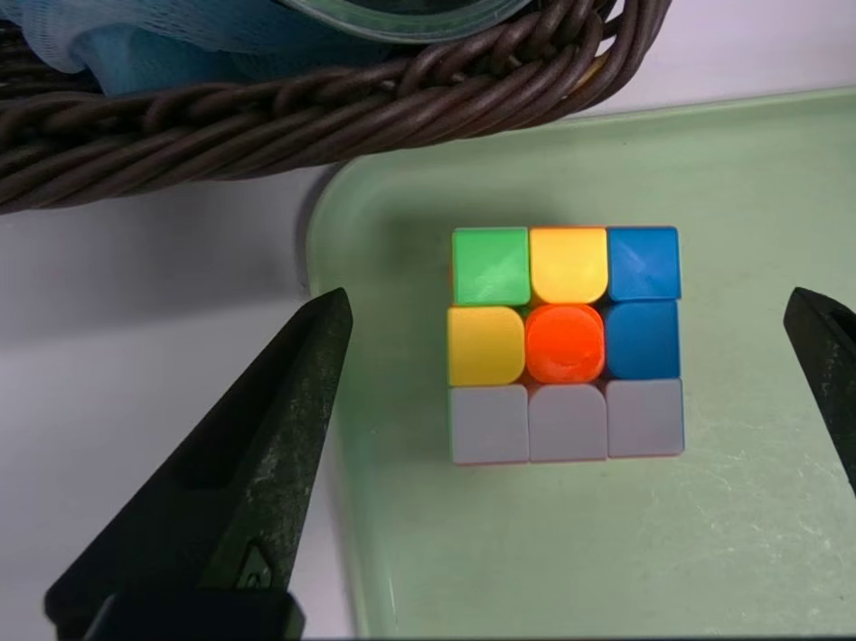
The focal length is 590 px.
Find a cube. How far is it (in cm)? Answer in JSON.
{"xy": [566, 343], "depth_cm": 13.9}
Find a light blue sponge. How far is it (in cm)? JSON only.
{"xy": [125, 45], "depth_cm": 12.3}
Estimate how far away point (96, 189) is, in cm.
10.4
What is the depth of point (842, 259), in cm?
20.4
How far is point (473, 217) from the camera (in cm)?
19.6
